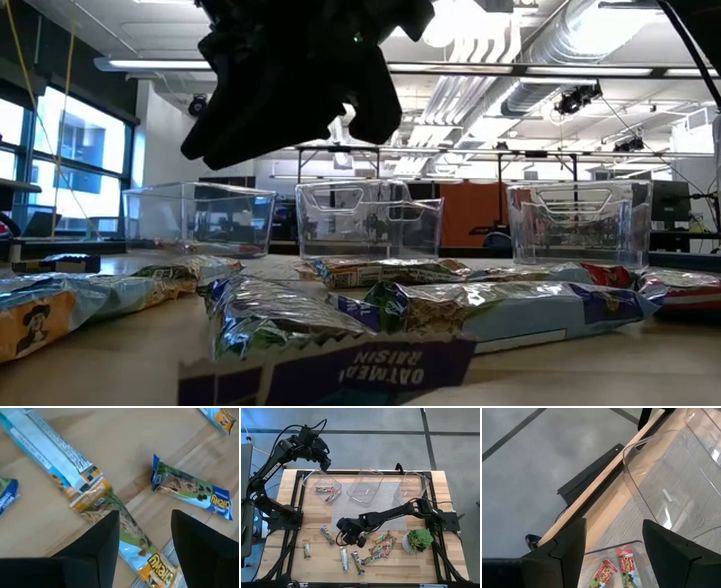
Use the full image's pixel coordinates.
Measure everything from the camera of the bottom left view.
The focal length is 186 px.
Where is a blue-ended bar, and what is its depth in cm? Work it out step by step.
Pixel: (192, 490)
Edge pixels: (185, 502), (197, 478)
Apparent size = √((197 - 185)² + (502 - 478)²) = 27 px
Real size ≈ 3.2 cm
Depth = focal length × real size / apparent size = 186 × 3.2 / 27 = 22.0 cm
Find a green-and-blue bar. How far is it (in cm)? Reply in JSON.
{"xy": [138, 548], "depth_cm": 17.1}
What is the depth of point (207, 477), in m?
0.251
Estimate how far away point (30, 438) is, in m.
0.159
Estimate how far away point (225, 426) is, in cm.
27.8
